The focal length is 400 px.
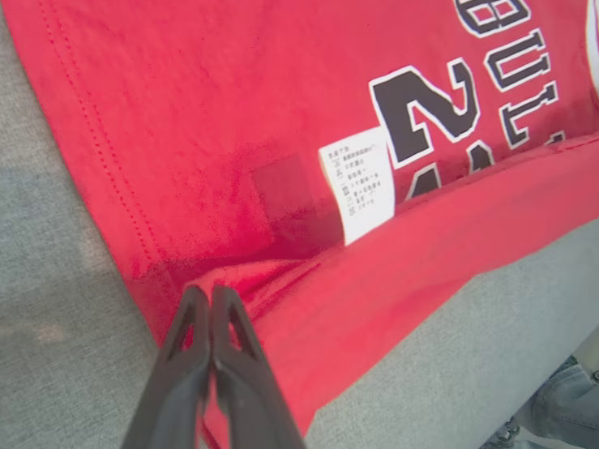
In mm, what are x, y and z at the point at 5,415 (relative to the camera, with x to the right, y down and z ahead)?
(-99, 64, 112)

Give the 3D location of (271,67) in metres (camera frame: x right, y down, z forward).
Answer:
(-0.012, -0.064, 0.172)

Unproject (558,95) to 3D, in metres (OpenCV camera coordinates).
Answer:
(0.161, -0.081, 0.292)

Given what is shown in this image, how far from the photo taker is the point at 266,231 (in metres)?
0.165

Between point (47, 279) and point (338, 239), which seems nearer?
point (47, 279)

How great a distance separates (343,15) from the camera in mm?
195

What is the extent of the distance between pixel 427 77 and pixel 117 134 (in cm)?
15.9

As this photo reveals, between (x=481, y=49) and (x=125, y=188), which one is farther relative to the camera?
(x=481, y=49)

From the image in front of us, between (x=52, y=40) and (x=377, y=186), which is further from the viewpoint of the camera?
(x=377, y=186)

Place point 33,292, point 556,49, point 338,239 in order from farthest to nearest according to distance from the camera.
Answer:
point 556,49, point 338,239, point 33,292

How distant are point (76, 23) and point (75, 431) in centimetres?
14.5

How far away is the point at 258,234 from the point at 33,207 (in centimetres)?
8.4

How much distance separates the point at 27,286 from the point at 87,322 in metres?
0.024

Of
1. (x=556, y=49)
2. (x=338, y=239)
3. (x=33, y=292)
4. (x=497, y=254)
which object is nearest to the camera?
(x=33, y=292)

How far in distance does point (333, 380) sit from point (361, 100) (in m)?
0.129

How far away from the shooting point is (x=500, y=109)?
10.17 inches

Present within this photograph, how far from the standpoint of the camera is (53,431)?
0.121m

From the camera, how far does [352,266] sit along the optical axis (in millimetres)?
171

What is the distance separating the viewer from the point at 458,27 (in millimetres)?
240

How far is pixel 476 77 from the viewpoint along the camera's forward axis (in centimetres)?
24.6

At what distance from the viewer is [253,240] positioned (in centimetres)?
16.2

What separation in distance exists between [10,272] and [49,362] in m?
0.034

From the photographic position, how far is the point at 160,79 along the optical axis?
0.145 meters
